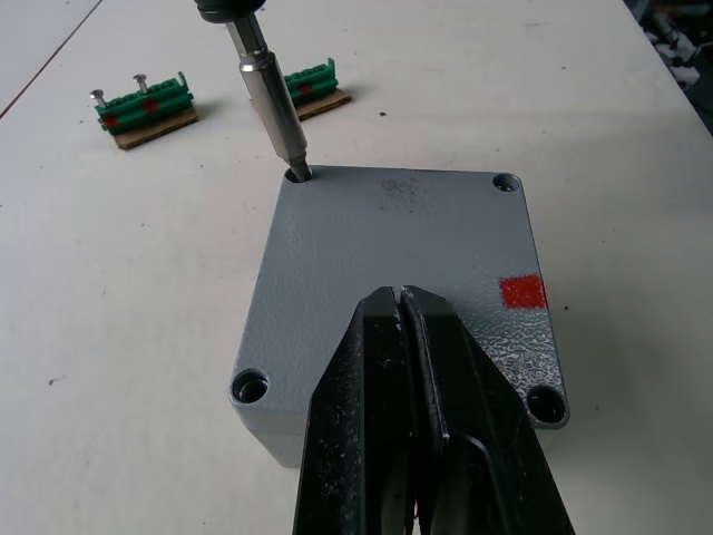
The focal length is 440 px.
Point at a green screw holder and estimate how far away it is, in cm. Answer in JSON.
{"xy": [139, 108], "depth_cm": 22.4}
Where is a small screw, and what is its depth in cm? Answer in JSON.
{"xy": [97, 94], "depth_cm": 21.0}
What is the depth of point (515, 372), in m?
0.096
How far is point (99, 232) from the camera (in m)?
0.193
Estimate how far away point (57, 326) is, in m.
0.165
